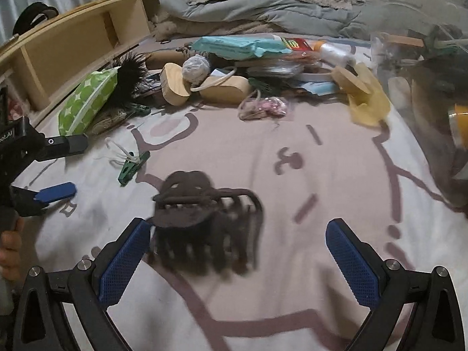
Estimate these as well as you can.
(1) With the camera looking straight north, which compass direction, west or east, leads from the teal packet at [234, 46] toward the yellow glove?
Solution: East.
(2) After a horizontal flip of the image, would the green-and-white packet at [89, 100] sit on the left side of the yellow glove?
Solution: No.
